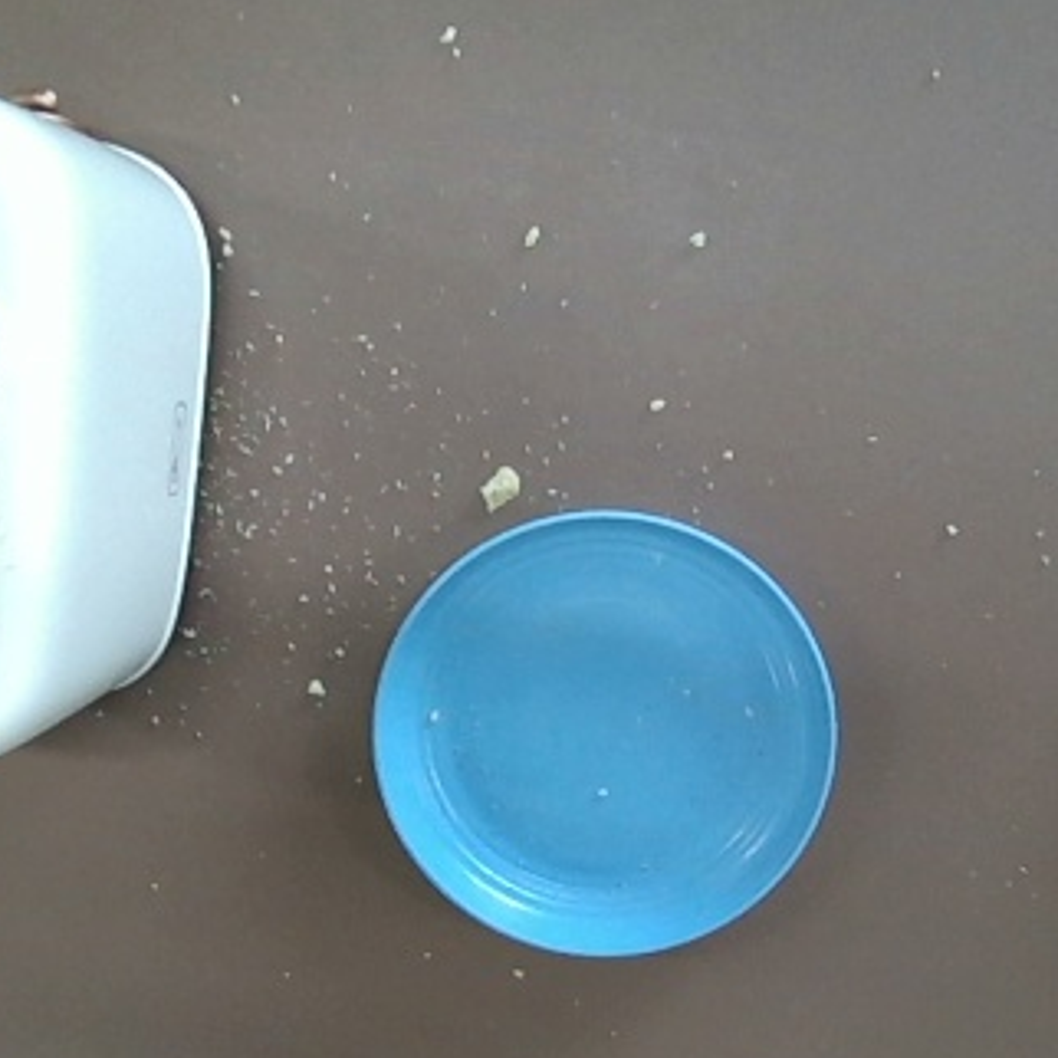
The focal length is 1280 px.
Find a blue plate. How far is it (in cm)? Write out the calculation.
Location: (606, 704)
Edges: (376, 734), (836, 734)
Span in pixels = 836 - 376 = 460 px
Actual span ≈ 19.7 cm
Distance from the camera = focal length × actual span / span in pixels = 1280 × 19.7 / 460 = 54.8 cm
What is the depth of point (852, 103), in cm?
51.2
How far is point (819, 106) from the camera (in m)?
0.513
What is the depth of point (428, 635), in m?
0.551
